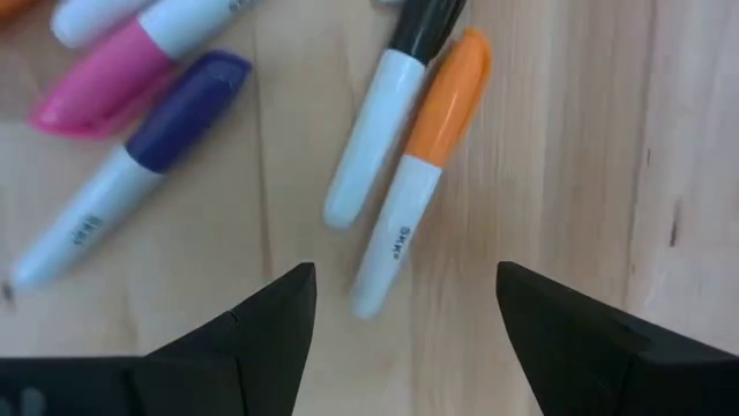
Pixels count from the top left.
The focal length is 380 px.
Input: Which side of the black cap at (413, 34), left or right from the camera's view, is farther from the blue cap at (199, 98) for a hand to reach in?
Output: right
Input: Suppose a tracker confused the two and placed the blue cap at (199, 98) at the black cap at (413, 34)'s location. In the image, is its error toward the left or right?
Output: right
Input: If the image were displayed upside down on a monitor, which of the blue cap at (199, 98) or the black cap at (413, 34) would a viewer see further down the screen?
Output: the black cap
